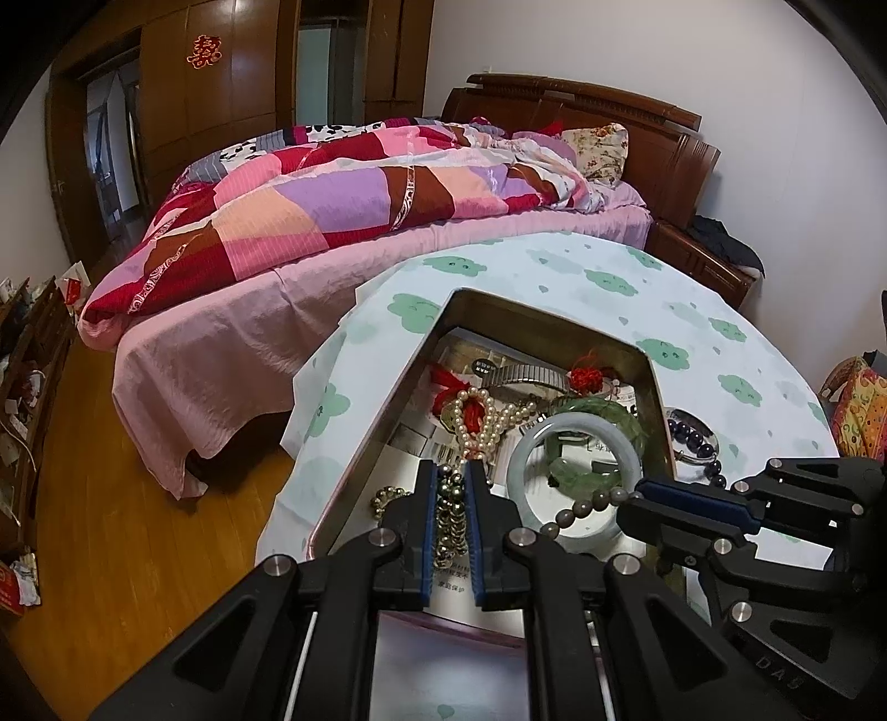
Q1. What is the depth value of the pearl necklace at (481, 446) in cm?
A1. The pearl necklace at (481, 446) sits about 17.6 cm away.

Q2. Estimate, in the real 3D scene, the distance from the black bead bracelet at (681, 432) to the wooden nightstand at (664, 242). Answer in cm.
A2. Roughly 137.7 cm.

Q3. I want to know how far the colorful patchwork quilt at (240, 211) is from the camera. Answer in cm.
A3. 54.6 cm, roughly.

